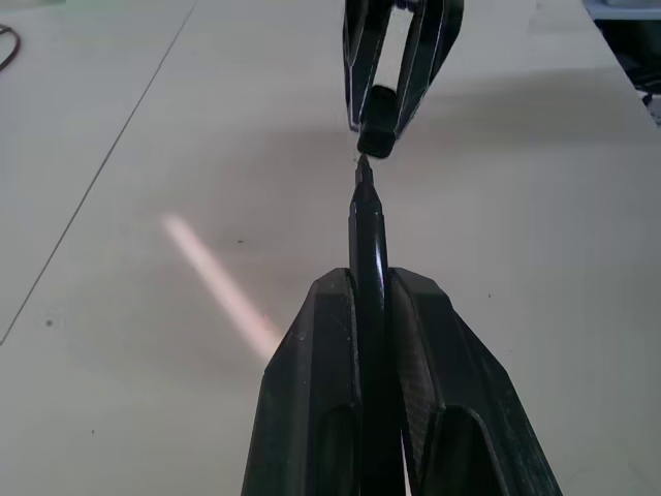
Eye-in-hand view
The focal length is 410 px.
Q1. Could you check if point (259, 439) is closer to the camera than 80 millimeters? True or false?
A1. true

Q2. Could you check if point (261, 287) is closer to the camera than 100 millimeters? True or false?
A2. false

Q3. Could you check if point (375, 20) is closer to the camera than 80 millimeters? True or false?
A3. false

